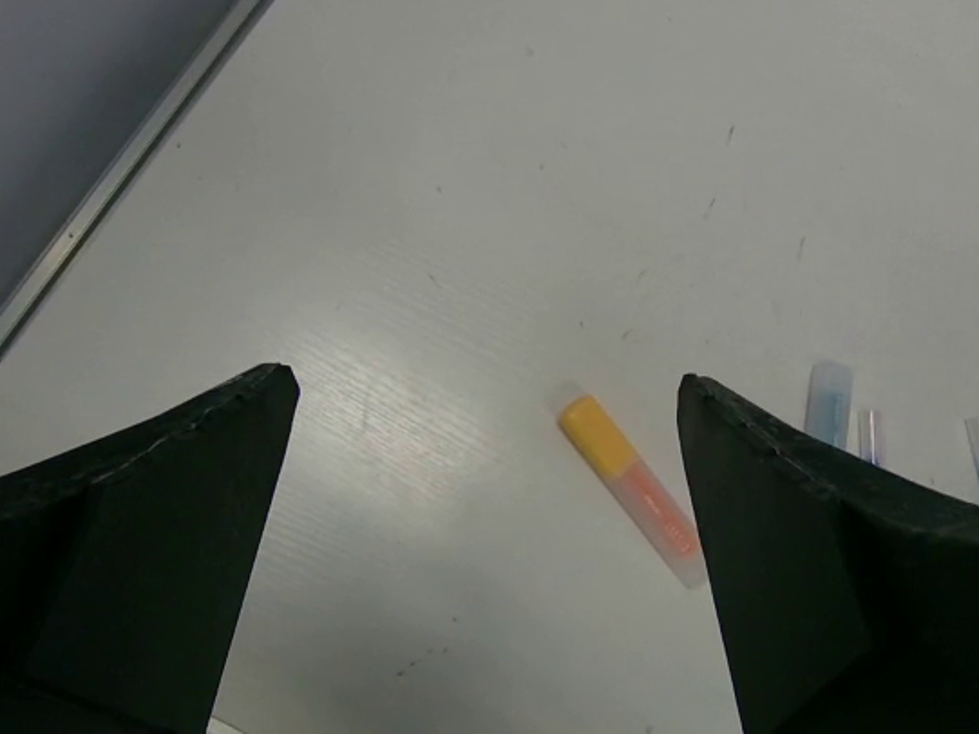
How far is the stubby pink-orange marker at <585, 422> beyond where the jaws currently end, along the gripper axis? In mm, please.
113

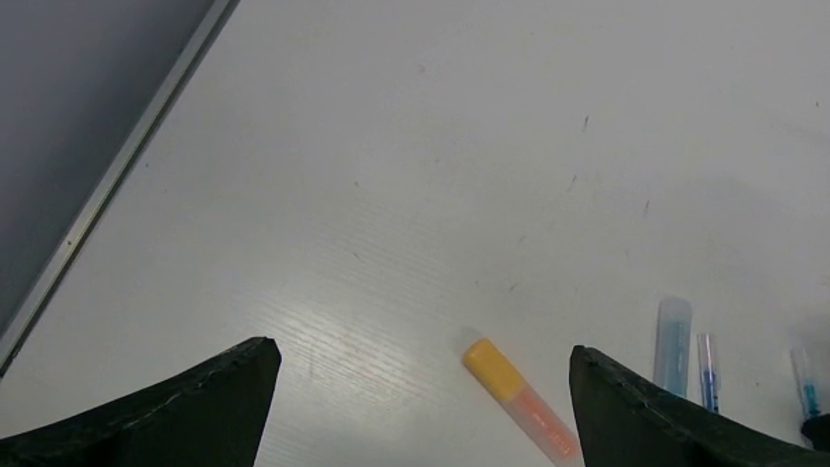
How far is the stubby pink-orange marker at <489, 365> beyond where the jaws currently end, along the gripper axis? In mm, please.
118

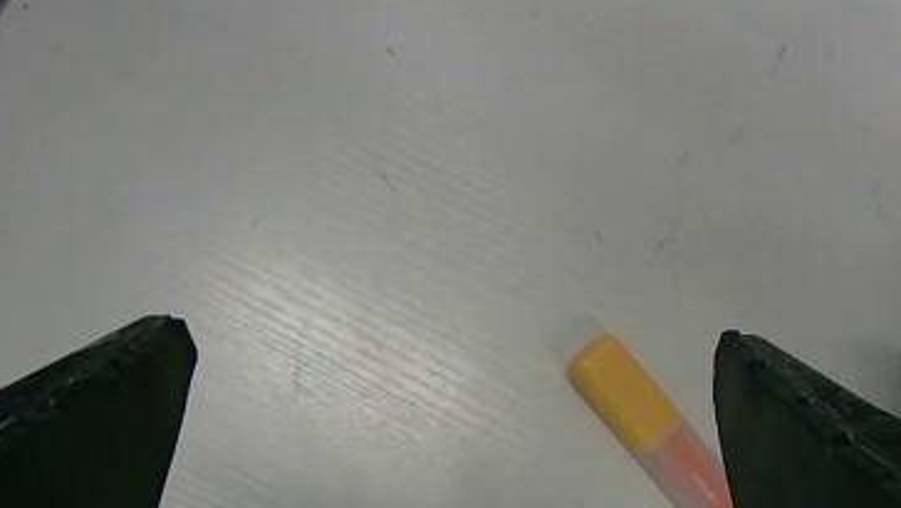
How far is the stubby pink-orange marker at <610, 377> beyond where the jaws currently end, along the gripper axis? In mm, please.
113

